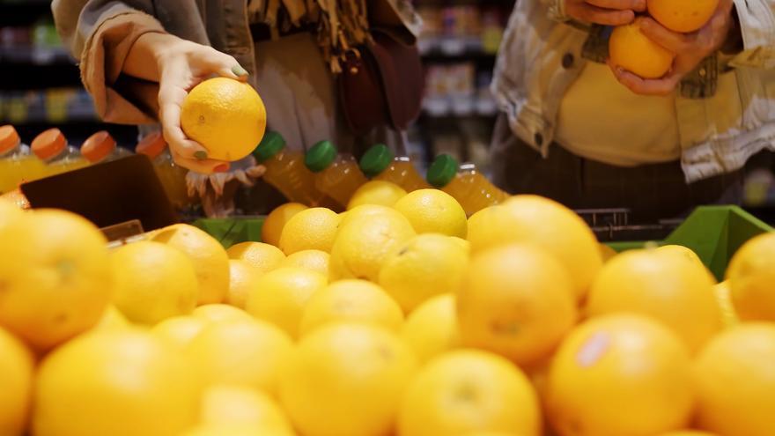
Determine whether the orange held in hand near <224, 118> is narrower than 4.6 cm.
Nope
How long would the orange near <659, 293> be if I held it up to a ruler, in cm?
8.3 cm
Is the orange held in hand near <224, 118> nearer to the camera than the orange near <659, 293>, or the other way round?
The orange
